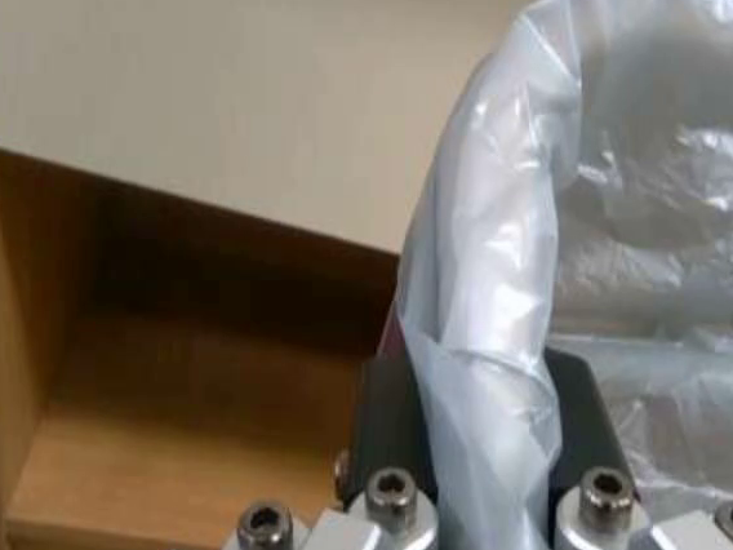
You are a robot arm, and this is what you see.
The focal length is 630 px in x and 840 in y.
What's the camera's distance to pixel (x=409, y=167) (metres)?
0.328 m
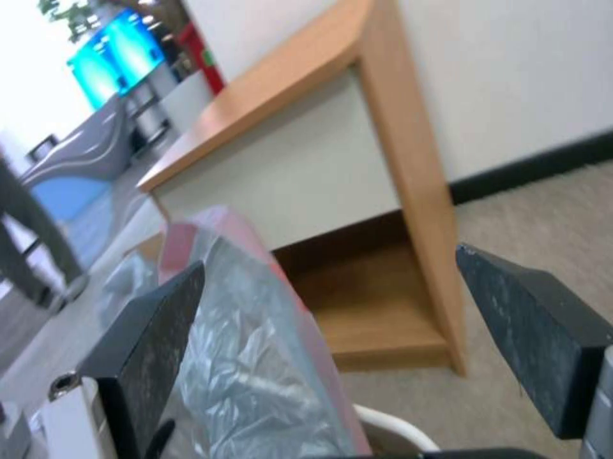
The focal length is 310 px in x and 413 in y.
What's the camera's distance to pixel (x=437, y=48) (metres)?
0.604 m
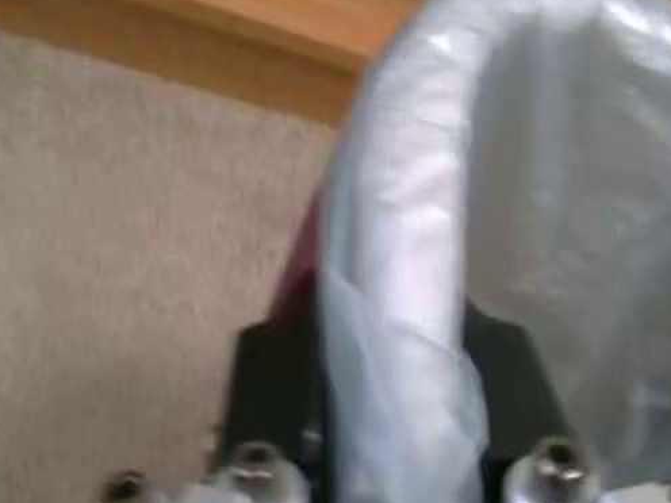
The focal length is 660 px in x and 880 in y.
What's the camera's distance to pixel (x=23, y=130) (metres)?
0.419 m
